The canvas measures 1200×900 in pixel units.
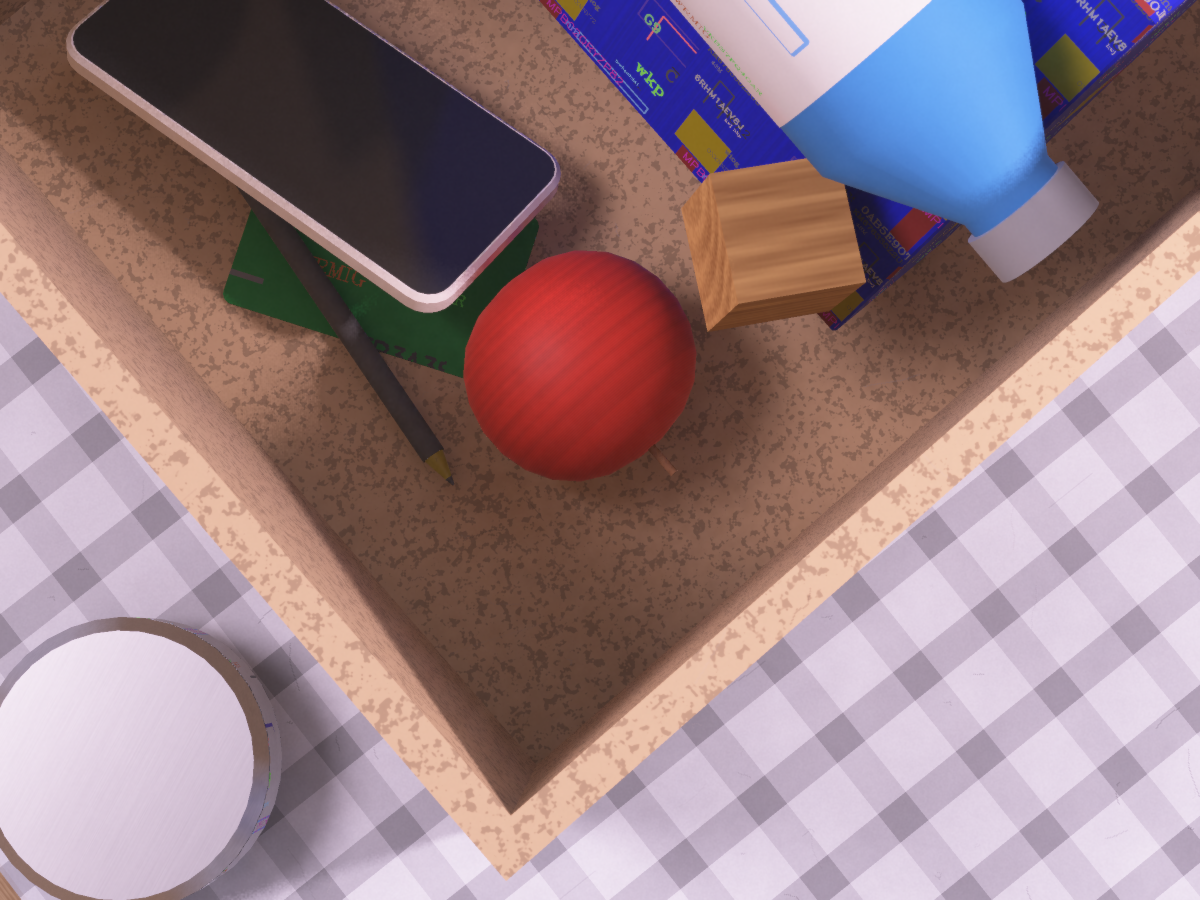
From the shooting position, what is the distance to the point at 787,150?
0.65 m

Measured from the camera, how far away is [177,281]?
711mm

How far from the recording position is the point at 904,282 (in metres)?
0.71

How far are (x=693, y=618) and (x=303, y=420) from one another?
13.3 centimetres

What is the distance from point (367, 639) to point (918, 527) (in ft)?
0.83

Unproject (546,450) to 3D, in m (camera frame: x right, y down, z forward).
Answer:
(-0.015, 0.000, 0.654)

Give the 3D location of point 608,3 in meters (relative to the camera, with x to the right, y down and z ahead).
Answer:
(0.002, -0.129, 0.670)

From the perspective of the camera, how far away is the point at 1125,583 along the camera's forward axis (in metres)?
0.71

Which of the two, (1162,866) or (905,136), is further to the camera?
(1162,866)

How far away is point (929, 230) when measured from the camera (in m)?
0.63

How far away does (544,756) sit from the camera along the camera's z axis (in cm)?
69.9

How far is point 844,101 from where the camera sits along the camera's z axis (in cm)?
53.7

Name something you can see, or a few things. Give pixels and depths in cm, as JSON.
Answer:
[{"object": "pen", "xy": [353, 337], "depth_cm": 70.2}, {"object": "phone", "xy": [326, 132], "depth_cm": 68.3}]

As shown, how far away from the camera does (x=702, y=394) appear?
0.71m

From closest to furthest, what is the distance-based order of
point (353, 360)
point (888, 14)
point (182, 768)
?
point (888, 14)
point (182, 768)
point (353, 360)

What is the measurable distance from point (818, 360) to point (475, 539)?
118 millimetres

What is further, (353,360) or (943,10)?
(353,360)

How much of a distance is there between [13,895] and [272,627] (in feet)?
2.90
